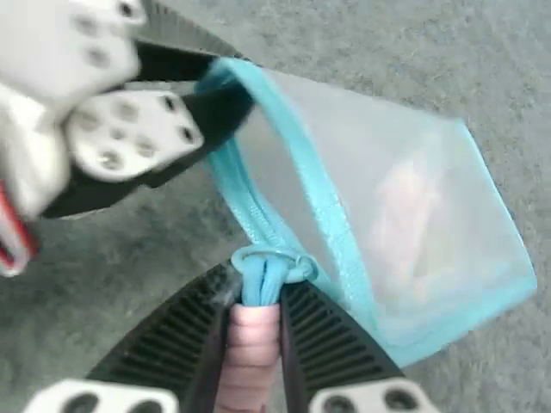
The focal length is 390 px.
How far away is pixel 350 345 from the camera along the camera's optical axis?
0.092 m

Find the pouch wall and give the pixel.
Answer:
[344,156]

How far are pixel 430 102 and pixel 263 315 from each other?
0.917 feet

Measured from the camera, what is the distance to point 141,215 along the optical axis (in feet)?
0.816

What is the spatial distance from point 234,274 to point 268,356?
26 millimetres

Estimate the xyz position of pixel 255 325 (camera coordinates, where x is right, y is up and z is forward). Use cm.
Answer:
(-0.8, -3.5, 11.4)

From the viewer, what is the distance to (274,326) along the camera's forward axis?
0.116m

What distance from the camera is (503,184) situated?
0.330 metres

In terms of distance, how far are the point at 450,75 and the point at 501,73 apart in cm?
5.6

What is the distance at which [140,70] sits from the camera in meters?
0.147

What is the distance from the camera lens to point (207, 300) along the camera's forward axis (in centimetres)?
10.8

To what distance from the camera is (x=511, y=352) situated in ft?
0.929

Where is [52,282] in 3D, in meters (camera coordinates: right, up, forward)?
(-0.138, -0.045, 0.233)

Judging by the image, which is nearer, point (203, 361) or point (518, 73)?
point (203, 361)

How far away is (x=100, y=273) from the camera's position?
0.784ft

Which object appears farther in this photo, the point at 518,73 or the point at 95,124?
the point at 518,73

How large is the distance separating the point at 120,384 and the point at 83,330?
183 millimetres

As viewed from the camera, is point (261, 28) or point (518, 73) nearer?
point (261, 28)
